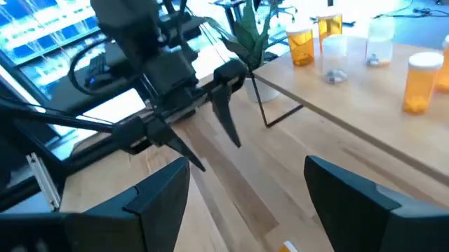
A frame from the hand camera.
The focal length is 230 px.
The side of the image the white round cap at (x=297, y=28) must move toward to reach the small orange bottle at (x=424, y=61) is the right.
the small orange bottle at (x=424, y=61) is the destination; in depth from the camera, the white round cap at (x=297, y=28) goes closer
